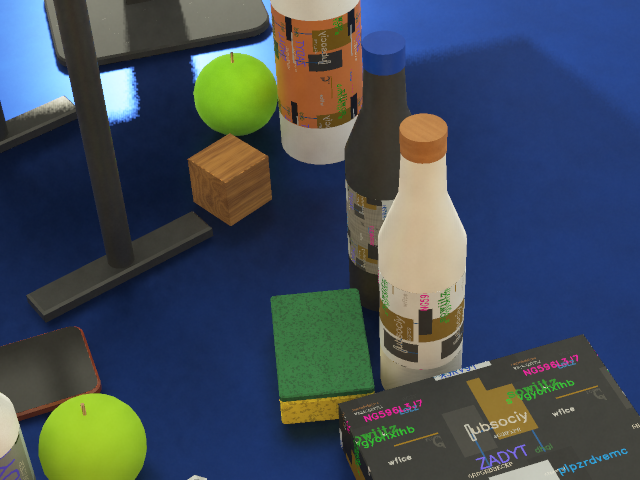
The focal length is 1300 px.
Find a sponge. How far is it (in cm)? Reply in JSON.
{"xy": [320, 353], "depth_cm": 94.9}
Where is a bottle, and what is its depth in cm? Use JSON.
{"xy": [421, 263], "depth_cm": 85.4}
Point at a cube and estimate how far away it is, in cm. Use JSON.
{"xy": [230, 179], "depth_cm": 107.7}
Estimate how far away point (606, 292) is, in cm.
102.7
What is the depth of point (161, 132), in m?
1.211
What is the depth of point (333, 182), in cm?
114.5
